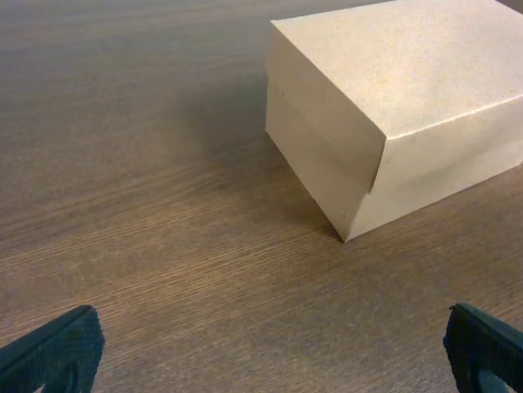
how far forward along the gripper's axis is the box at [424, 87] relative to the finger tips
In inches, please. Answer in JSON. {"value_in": 5.6}
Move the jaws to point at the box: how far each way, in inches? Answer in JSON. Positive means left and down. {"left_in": -3.4, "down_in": -1.5}
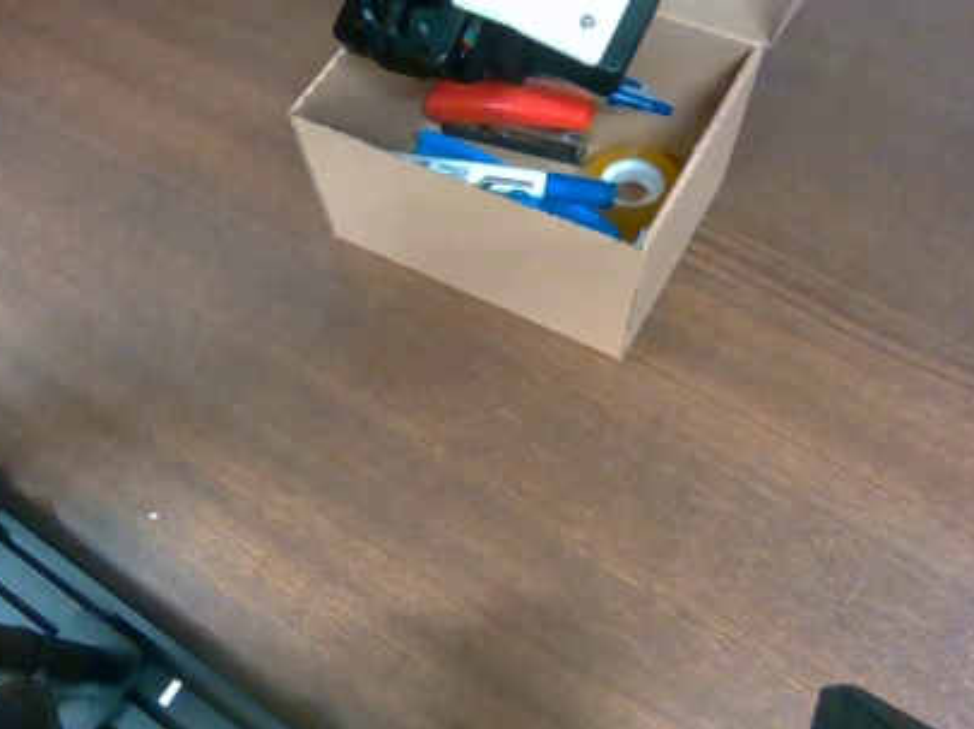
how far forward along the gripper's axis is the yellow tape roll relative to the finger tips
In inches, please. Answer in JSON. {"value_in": 15.9}
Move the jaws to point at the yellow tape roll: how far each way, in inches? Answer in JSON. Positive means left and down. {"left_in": -4.5, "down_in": -0.8}
